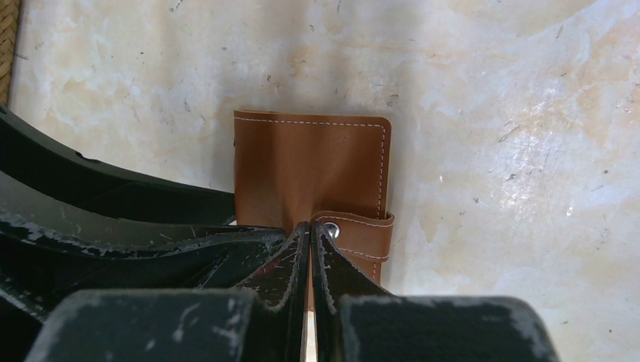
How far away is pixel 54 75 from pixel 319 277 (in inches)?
9.12

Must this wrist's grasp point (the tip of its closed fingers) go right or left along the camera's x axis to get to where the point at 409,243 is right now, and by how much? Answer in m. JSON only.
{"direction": "right", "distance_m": 0.049}

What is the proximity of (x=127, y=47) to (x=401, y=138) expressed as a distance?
162 mm

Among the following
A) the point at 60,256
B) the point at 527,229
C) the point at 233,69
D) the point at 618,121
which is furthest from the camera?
the point at 233,69

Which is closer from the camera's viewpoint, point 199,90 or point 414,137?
point 414,137

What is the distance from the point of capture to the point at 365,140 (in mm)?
150

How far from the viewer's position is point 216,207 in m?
0.172

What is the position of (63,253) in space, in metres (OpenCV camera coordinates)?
(-0.067, 0.018, 0.083)

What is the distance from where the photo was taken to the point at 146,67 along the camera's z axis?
0.606ft

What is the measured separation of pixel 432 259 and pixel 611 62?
0.107 m

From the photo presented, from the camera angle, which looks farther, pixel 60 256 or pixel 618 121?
pixel 618 121

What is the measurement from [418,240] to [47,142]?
0.530ft

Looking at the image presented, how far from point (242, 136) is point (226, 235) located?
0.191ft

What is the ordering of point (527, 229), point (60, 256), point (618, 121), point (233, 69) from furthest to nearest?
point (233, 69)
point (527, 229)
point (618, 121)
point (60, 256)

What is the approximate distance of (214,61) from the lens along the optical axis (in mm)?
170

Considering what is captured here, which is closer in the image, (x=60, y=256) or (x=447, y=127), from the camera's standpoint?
(x=60, y=256)

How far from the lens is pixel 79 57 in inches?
7.79

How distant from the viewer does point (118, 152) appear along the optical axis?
210 mm

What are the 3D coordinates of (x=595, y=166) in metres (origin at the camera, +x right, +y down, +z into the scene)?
(0.111, -0.007, 0.130)

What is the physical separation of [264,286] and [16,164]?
0.100 m

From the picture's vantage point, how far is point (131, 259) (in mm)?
96

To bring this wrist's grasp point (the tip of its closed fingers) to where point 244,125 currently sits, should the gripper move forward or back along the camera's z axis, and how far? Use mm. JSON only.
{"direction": "forward", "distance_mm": 19}

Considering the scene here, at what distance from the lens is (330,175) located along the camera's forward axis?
0.513 feet

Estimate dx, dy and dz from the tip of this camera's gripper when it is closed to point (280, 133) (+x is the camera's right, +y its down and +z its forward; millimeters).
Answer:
(-16, -45, 11)

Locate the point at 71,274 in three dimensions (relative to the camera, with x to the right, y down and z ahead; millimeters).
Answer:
(-69, 25, 89)

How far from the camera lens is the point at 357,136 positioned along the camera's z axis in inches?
5.94

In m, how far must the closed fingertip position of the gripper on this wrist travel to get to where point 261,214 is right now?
0.037
